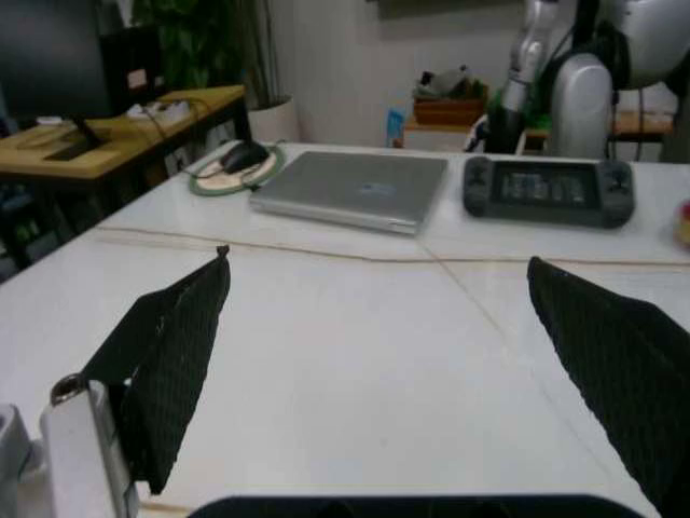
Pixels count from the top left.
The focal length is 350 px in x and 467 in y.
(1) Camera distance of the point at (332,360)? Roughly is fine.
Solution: 363 millimeters
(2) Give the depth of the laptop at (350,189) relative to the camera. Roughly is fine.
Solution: 593 millimeters
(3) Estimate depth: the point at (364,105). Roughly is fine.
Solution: 2477 millimeters
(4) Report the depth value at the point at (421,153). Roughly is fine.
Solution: 680 millimeters
